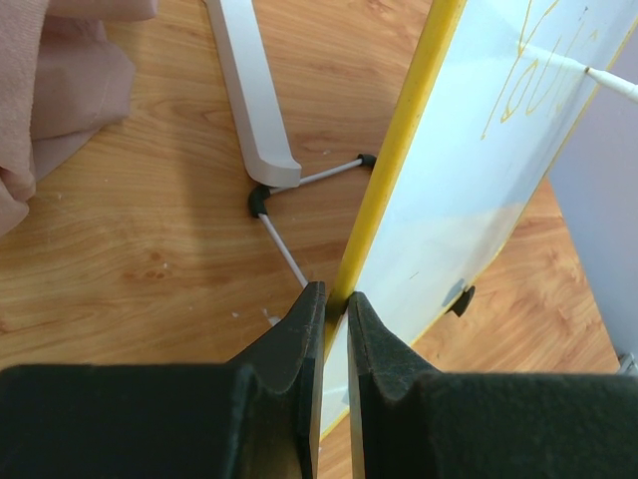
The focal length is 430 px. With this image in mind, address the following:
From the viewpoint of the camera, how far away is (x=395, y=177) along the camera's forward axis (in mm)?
117

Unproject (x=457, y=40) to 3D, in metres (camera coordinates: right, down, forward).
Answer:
(0.033, -0.047, 0.101)

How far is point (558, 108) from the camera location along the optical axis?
0.26 metres

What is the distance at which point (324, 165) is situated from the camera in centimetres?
36.1

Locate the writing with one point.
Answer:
(530, 89)

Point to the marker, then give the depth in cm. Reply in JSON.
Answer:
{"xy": [621, 88], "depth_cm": 26.2}

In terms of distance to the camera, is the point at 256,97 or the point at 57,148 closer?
the point at 57,148

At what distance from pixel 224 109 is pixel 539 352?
447mm

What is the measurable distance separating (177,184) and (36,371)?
0.25 m

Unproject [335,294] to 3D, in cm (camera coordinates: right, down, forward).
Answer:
(0.5, 1.8, 13.8)

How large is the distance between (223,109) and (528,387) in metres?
0.31

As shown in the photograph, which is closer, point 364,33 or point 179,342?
point 179,342

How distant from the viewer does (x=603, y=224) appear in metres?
0.71

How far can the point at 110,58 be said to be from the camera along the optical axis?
23.1cm

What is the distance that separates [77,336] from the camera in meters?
0.21

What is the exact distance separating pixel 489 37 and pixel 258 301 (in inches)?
8.18

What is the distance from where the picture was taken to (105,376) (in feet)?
0.11

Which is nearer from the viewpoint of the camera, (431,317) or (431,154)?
(431,154)

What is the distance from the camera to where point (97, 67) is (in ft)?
0.72
